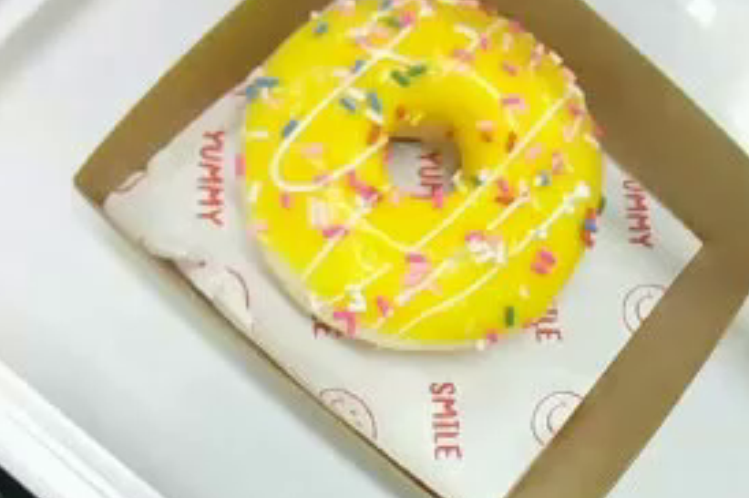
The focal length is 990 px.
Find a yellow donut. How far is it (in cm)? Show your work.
Position in the image: (455, 266)
Opposite edges: (247, 169), (600, 169)
Span in pixels = 600 - 247 = 353 px
Physical span ≈ 8.7 cm
Distance = focal length × physical span / span in pixels = 990 × 8.7 / 353 = 24.4 cm
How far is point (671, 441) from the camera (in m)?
0.274
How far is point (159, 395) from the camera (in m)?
0.242
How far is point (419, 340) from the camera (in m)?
0.236
